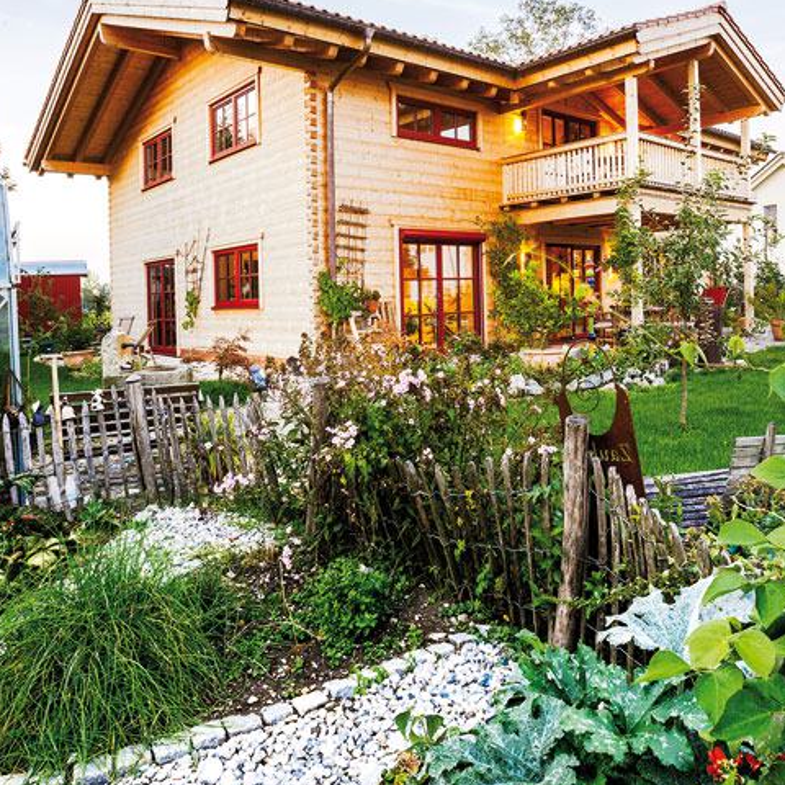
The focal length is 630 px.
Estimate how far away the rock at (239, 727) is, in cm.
253.9
